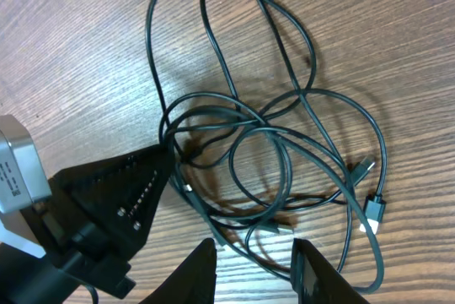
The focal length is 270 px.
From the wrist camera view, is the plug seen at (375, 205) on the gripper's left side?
no

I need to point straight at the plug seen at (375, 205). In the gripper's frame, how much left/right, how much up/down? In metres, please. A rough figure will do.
right by 0.09, down by 0.05

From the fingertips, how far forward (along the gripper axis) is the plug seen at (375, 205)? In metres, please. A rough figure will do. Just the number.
0.10

